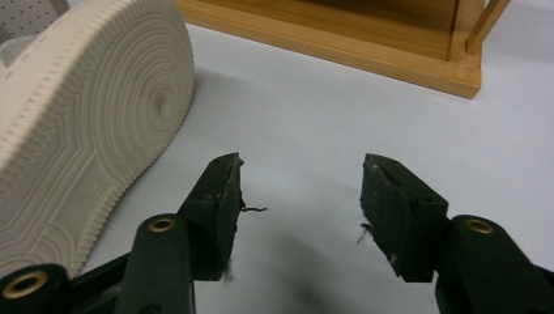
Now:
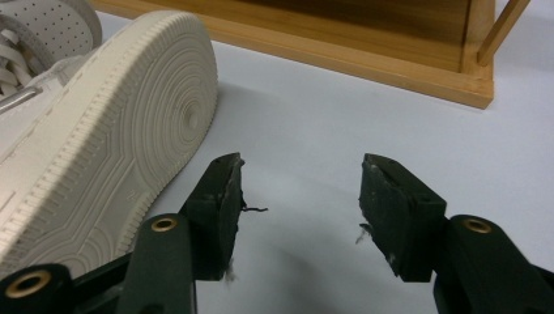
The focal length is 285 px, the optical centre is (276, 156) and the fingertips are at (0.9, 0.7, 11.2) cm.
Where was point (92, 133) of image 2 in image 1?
[39, 121]
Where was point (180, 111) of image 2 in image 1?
[150, 99]
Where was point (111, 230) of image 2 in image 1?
[71, 228]
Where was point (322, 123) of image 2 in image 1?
[307, 113]
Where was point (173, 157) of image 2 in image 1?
[143, 148]
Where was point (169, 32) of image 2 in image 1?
[132, 10]
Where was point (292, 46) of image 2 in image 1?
[274, 31]
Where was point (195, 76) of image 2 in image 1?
[166, 61]
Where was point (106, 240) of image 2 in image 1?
[65, 238]
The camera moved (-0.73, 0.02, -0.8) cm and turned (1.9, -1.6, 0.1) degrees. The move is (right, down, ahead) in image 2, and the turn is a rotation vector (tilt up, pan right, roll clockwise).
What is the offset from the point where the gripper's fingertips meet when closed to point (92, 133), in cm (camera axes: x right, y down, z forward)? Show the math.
In image 1: (39, 121)
Lens distortion: small
With the camera's turn undone = (39, 121) rotated by (-1.9, 1.6, -0.1) degrees = (53, 132)
Disparity in x = 53 − 92 = -39 px
Pixels from centre = 53 − 276 = -223 px
Depth = (focal length × move right − pixels from centre × move ahead) / disparity = (285 × (-0.73) − (-223) × (-0.8)) / (-39) = (-208.05 − 178.4) / (-39) = -386.45 / (-39) = 9.9 cm
Right of the camera = (x − centre x) × depth / focal length = (92 − 276) × 9.9 / 285 = -6.4 cm
Down from the camera = (y − centre y) × depth / focal length = (133 − 156) × 9.9 / 285 = -0.8 cm
Offset = (right, down, depth) − fingertips = (-6.4, -0.8, 9.9) − (0.9, 0.7, 11.2) = (-7.3, -1.5, -1.3) cm
Would closing now pinch that exact spot? no
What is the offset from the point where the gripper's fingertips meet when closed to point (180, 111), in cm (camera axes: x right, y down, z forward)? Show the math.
In image 1: (150, 99)
Lens distortion: small
With the camera's turn undone = (150, 99) rotated by (-1.9, 1.6, -0.1) degrees = (160, 110)
Disparity in x = 160 − 180 = -20 px
Pixels from centre = 160 − 276 = -116 px
Depth = (focal length × move right − pixels from centre × move ahead) / disparity = (285 × (-0.73) − (-116) × (-0.8)) / (-20) = (-208.05 − 92.8) / (-20) = -300.85 / (-20) = 15.0 cm
Right of the camera = (x − centre x) × depth / focal length = (180 − 276) × 15.0 / 285 = -5.1 cm
Down from the camera = (y − centre y) × depth / focal length = (111 − 156) × 15.0 / 285 = -2.4 cm
Offset = (right, down, depth) − fingertips = (-5.1, -2.4, 15.0) − (0.9, 0.7, 11.2) = (-6.0, -3.1, 3.8) cm
Would closing now pinch that exact spot? no
